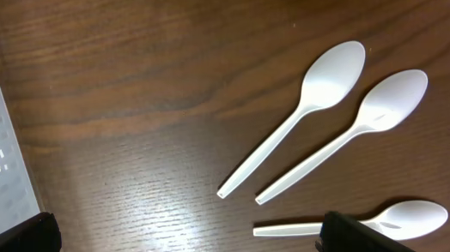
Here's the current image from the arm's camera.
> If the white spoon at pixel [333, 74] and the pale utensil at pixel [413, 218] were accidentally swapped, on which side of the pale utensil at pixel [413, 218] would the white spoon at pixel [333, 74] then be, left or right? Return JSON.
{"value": "right"}
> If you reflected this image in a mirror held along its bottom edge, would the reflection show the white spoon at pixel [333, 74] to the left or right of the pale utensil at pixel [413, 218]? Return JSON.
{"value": "left"}
